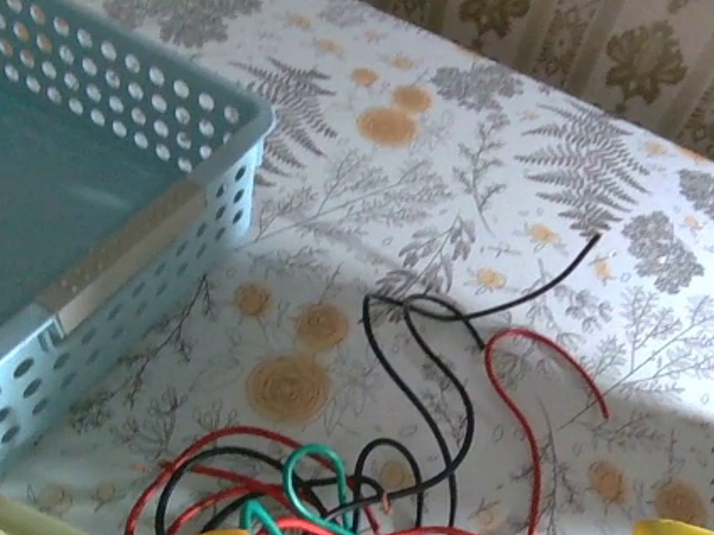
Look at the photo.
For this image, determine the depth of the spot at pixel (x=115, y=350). Around 30.6 cm
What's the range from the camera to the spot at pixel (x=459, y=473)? Around 29.9 cm
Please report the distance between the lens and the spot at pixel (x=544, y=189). Around 44.2 cm
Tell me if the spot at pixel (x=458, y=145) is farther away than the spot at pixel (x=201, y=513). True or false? True
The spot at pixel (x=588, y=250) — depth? Around 38.3 cm
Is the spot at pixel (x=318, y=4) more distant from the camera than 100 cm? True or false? False
